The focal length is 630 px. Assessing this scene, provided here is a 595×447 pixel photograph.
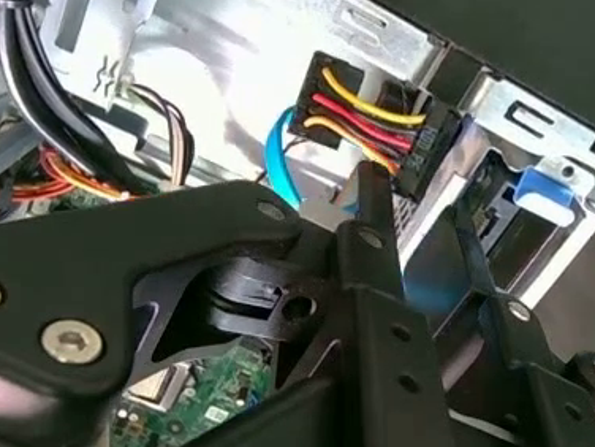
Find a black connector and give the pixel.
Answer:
[428, 151]

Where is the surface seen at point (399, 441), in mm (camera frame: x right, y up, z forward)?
(12, -26, 71)

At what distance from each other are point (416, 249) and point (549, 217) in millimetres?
40

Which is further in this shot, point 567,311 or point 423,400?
point 567,311

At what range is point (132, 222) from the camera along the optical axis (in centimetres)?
9.6

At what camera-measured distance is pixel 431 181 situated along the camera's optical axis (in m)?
0.192

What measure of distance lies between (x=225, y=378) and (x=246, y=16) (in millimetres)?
212

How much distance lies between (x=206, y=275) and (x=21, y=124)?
0.218 meters

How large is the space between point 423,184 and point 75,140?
0.128 m

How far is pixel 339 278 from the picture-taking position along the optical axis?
0.110 meters

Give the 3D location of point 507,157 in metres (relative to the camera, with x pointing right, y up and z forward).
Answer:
(0.058, 0.018, 0.170)

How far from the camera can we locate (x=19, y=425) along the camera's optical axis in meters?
0.069

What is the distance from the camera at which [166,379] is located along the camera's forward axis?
1.278 feet

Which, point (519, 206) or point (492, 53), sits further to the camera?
point (519, 206)

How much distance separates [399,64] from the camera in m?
0.146

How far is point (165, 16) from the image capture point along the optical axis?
31.2 centimetres

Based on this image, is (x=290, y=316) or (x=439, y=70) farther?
(x=439, y=70)

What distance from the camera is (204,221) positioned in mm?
104
